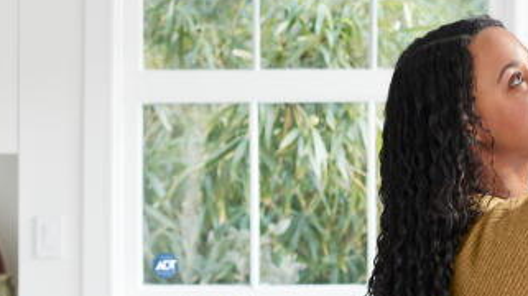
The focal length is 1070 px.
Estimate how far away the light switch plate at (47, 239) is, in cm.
295.9
